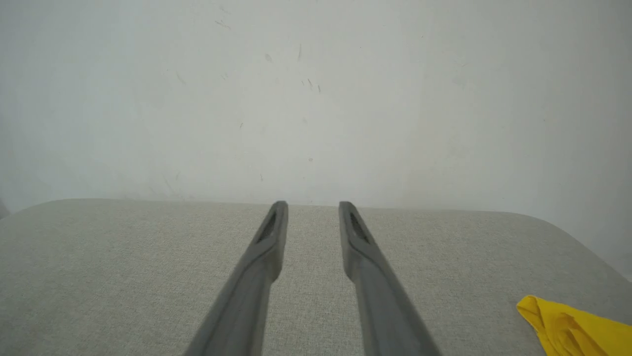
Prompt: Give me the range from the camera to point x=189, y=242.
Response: roughly 0.341 m

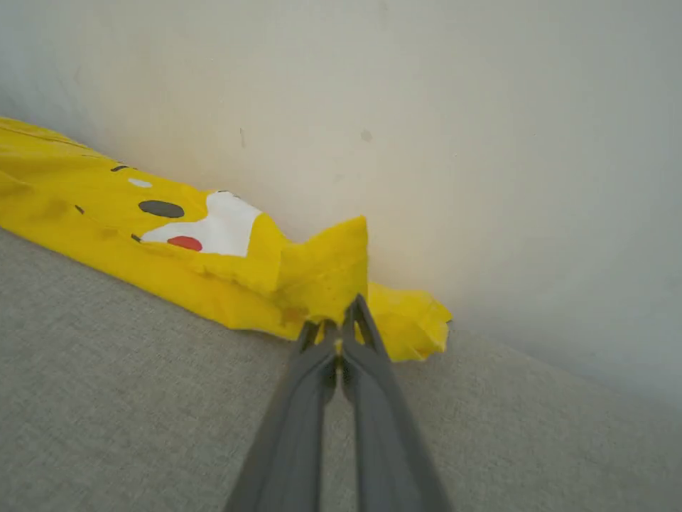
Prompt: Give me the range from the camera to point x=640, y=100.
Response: roughly 0.206 m

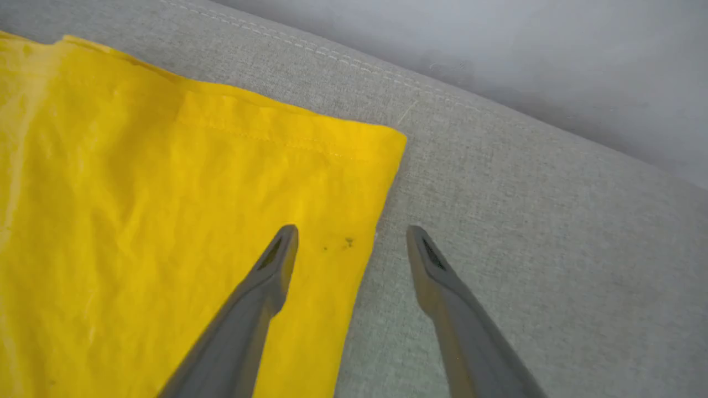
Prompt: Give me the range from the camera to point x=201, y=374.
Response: roughly 0.055 m

